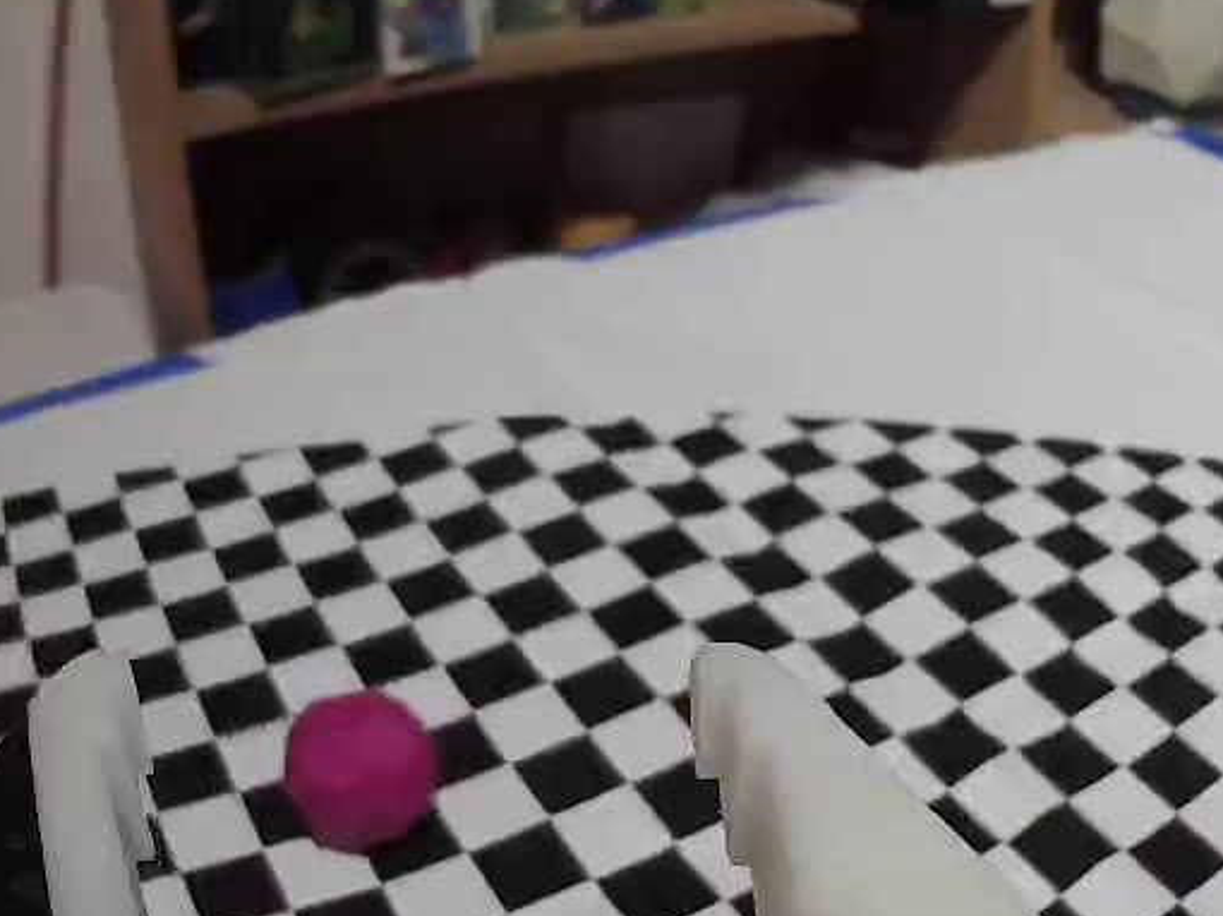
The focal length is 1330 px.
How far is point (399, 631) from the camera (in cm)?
33.7
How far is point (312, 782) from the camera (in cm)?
25.7
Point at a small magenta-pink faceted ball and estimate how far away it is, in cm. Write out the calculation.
Location: (358, 749)
Edges: (337, 698), (384, 840)
Size in the image = sqrt((384 - 337)^2 + (840 - 698)^2) = 150 px
Actual size: about 3.1 cm
Distance = focal length * actual size / size in the image = 1330 * 3.1 / 150 = 27.5 cm
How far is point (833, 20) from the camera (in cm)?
103.6
